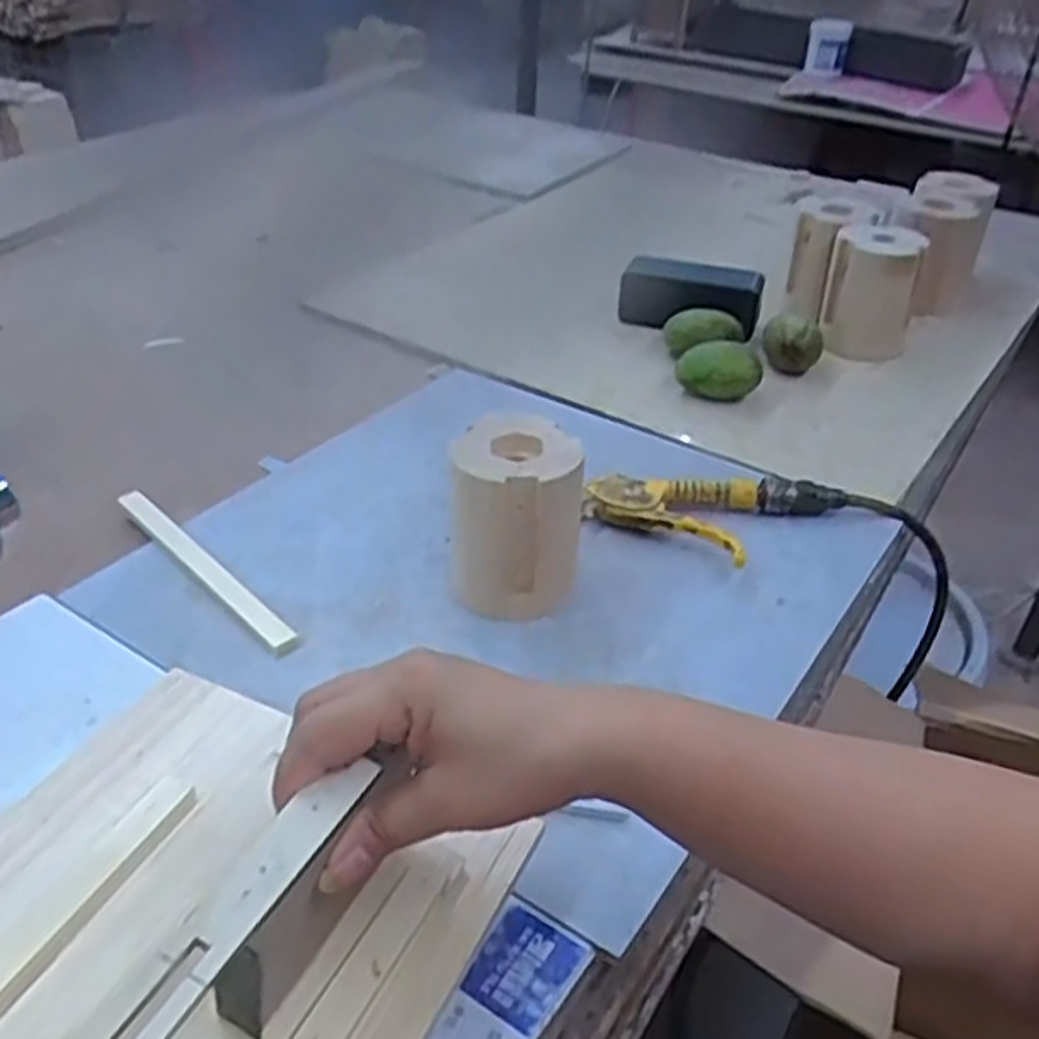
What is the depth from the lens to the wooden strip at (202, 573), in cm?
61.4
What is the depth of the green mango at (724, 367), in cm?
81.7
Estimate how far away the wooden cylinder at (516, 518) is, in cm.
58.5
